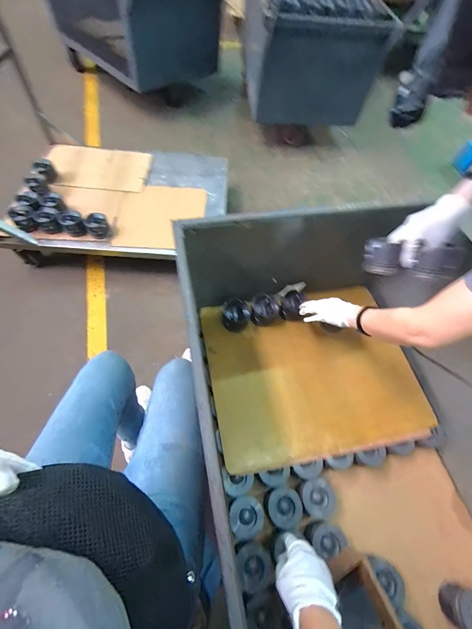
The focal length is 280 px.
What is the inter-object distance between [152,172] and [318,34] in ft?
4.025

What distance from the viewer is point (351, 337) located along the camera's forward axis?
0.878 m

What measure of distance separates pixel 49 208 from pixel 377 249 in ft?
4.444

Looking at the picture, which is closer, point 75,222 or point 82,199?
point 75,222

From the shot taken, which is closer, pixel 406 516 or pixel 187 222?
pixel 187 222

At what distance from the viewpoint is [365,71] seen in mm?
1770

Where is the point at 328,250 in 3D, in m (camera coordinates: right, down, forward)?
(0.285, -0.197, 0.846)

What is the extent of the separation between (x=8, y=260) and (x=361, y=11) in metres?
2.218

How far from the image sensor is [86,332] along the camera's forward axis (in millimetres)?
1254

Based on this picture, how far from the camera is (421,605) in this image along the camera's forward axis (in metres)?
0.676

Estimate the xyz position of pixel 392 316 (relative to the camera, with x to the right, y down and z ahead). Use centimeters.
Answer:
(31.7, 0.4, 55.9)

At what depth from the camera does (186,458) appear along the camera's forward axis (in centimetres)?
49.2

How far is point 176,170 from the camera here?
145.1 centimetres

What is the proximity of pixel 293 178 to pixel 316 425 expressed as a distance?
1663 millimetres

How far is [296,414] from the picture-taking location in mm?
799

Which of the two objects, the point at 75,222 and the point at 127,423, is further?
the point at 75,222

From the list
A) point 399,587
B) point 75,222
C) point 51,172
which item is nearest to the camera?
point 399,587

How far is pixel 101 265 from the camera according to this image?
129.5 cm

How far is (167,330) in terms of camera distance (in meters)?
1.336

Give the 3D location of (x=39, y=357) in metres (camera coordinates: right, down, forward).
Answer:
(-0.857, 0.187, 1.202)

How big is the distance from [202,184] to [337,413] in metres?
1.325

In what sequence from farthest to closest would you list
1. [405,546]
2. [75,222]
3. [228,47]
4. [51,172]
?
[228,47]
[51,172]
[75,222]
[405,546]

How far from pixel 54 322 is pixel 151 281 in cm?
48.7
